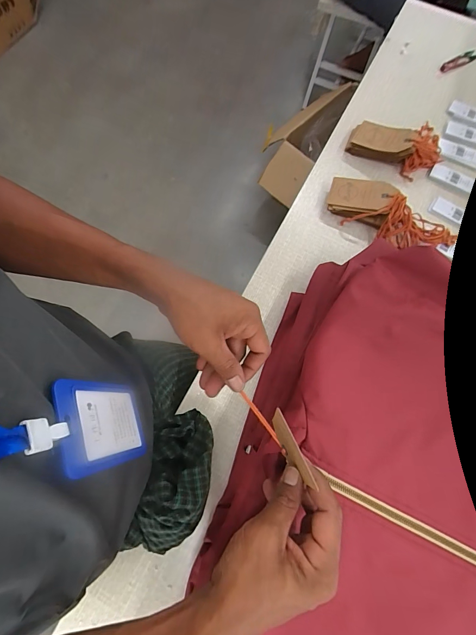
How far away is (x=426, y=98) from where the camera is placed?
647mm

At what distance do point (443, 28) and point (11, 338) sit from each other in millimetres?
956

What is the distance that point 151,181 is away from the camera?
5.427 feet

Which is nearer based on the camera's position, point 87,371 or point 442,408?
point 87,371

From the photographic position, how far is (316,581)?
210mm

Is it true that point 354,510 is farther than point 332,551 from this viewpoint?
Yes

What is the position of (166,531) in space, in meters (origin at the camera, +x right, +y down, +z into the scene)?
(-0.078, 0.230, 0.323)

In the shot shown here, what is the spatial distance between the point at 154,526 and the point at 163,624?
0.387 ft

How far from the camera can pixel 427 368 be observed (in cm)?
36.5

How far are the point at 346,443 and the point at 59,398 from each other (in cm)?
28.2

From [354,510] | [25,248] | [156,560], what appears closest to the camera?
[25,248]

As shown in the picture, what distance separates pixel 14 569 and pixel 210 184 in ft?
5.226

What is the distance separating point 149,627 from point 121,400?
0.167 m

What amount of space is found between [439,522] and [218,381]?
10.66 inches

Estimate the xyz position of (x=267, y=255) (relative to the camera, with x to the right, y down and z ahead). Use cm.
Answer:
(4.9, -10.3, 52.1)

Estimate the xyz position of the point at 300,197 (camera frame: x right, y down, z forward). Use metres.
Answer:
(0.110, -0.215, 0.559)

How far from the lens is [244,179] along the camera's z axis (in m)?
1.470

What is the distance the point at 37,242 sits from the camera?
25.7 centimetres

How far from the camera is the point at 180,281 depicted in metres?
0.266

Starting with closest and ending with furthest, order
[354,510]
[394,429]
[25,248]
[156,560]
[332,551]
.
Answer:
[332,551] < [25,248] < [354,510] < [394,429] < [156,560]

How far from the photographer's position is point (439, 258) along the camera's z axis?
1.217 feet

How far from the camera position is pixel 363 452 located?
0.332m
